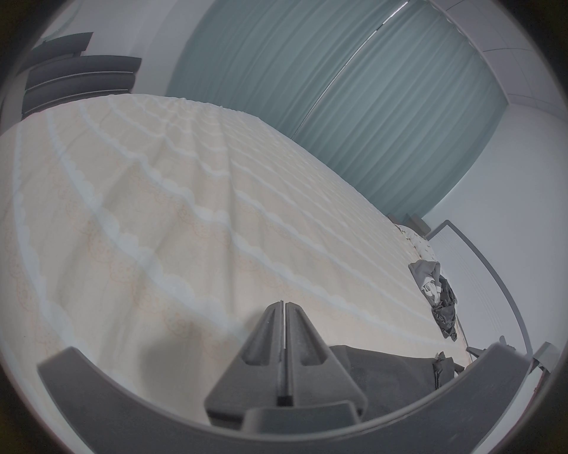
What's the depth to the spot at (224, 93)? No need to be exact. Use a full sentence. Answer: From the lens, the spot at (224, 93) is about 1196 mm away.
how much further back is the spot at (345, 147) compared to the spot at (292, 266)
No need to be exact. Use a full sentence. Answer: The spot at (345, 147) sits deeper in the scene than the spot at (292, 266), by 1128 mm.
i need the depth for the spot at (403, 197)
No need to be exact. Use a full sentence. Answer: From the viewpoint of this photo, the spot at (403, 197) is 1432 mm away.
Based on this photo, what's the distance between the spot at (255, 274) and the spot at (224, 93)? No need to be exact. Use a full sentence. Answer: The spot at (255, 274) and the spot at (224, 93) sit about 1853 mm from each other.
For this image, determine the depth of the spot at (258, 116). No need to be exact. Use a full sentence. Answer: Looking through the camera, the spot at (258, 116) is about 1288 mm away.
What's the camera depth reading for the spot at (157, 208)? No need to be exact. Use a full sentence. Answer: The range from the camera to the spot at (157, 208) is 119 mm.
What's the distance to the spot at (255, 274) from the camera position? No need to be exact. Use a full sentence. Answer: The camera is separated from the spot at (255, 274) by 138 mm.
